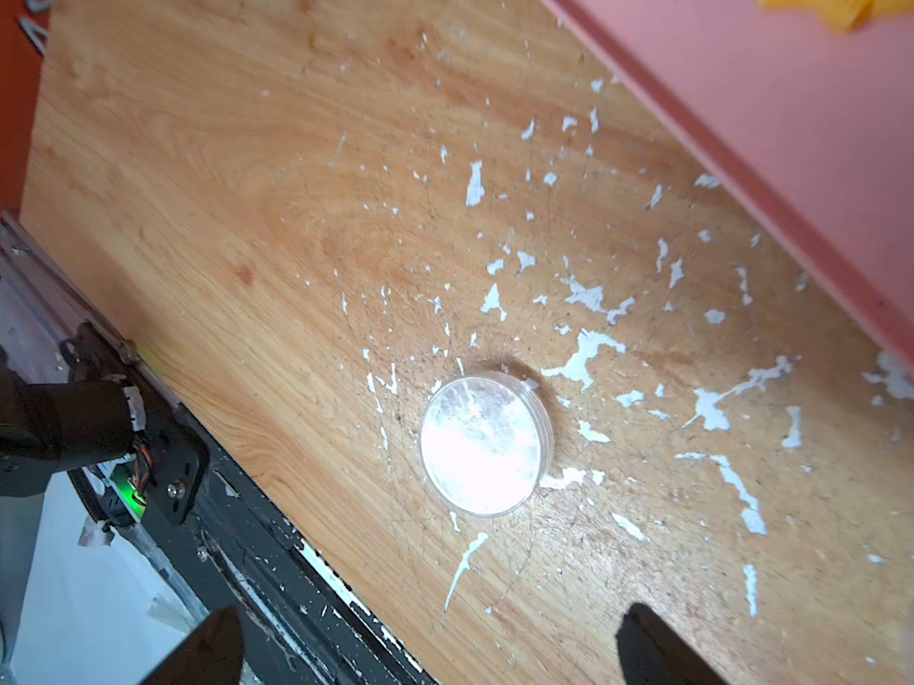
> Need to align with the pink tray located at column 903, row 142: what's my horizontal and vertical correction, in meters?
right by 0.153, then up by 0.084
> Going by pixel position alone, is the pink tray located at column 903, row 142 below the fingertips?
no
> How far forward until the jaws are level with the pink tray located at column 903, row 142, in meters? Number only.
0.103
